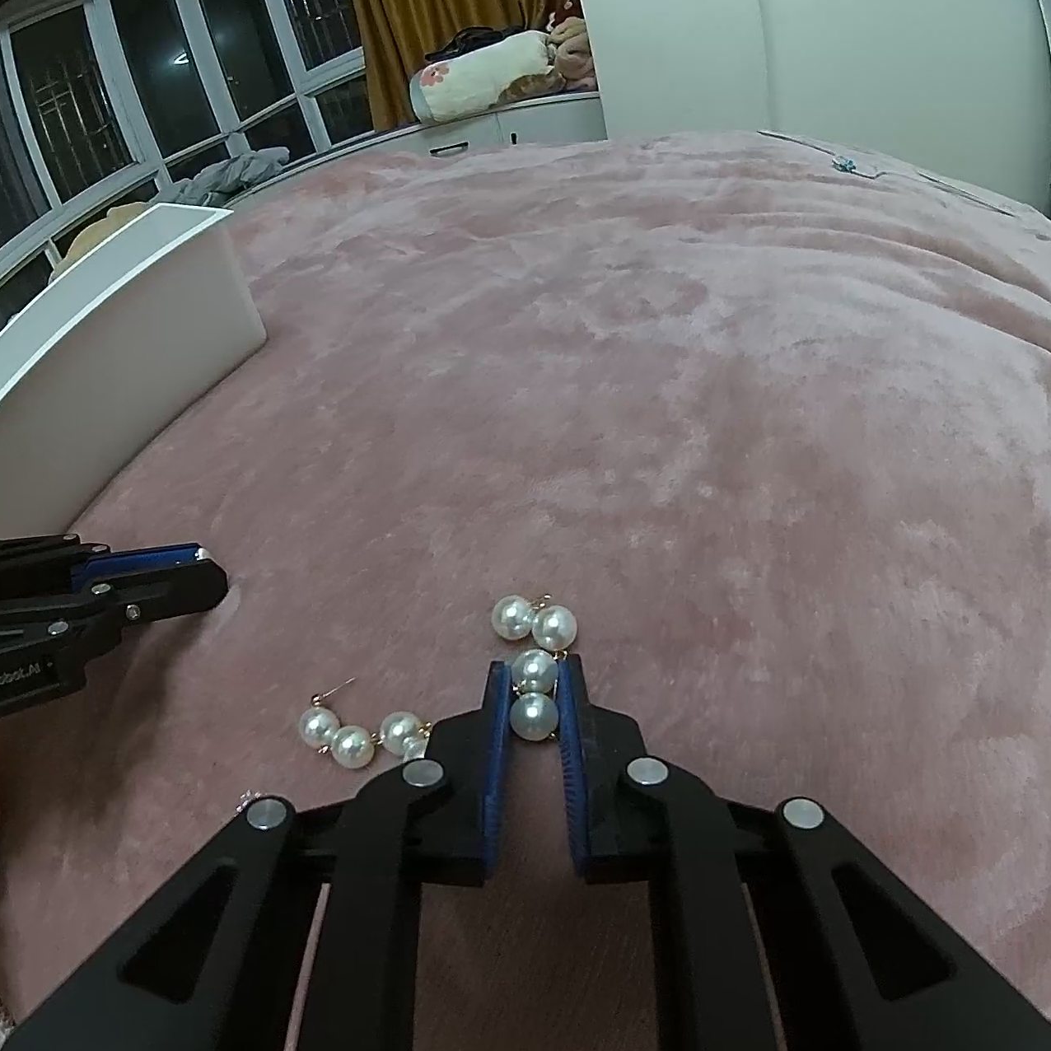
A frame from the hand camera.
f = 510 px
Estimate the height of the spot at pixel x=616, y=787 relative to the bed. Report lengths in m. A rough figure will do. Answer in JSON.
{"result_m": 0.03}
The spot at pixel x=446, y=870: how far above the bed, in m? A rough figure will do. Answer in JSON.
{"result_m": 0.04}
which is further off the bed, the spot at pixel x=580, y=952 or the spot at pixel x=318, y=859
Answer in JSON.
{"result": "spot at pixel x=318, y=859"}
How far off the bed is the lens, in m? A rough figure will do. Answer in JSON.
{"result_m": 0.12}
